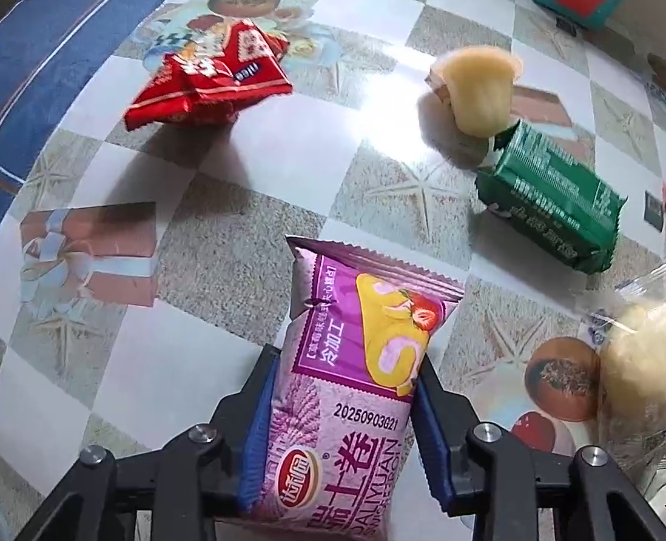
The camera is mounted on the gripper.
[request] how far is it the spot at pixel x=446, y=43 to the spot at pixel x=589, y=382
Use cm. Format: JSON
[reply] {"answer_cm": 21.1}
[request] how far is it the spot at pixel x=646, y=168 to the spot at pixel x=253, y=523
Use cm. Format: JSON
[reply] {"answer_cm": 29.0}
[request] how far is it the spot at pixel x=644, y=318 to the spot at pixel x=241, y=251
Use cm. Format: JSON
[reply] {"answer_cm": 18.4}
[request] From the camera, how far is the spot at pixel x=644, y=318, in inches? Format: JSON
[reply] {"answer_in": 4.9}
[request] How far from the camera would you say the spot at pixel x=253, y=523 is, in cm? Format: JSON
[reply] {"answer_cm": 8.7}
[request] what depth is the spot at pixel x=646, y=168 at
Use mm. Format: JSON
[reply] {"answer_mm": 179}
